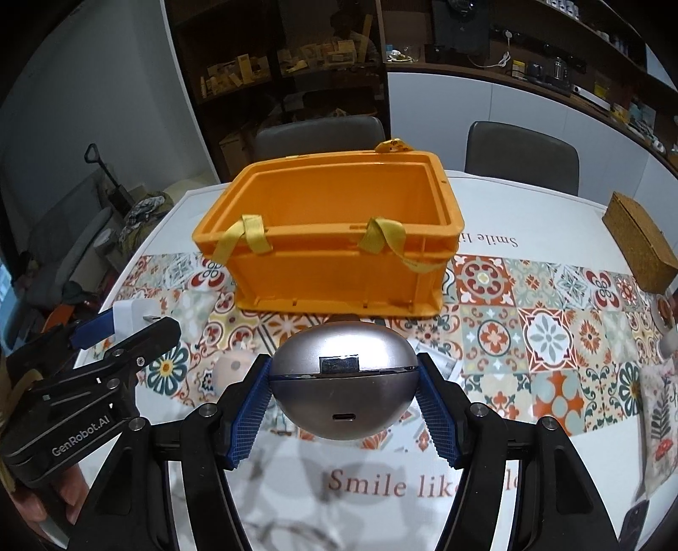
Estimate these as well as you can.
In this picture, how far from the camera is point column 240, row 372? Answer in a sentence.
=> I'd estimate 27.6 cm.
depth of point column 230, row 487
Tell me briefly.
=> Approximately 21.9 cm.
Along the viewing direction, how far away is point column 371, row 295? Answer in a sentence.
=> The camera is 32.5 cm from point column 371, row 295.
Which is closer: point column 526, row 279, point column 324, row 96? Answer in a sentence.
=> It's point column 526, row 279.
